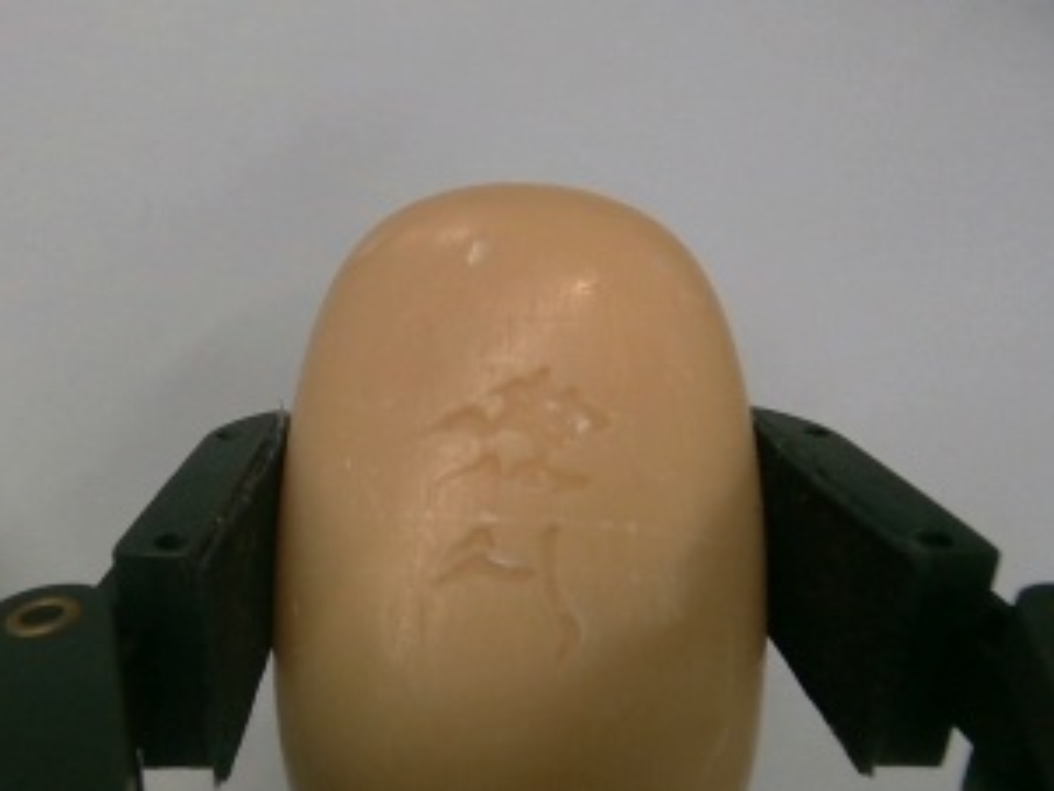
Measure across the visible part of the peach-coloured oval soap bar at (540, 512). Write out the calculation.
Physical size: about 5.1 cm
Endpoints: (285, 512), (758, 512)
Size in pixels = 758 - 285 = 473 px
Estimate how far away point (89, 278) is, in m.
0.198
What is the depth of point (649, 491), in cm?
7.6
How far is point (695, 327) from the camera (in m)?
0.084
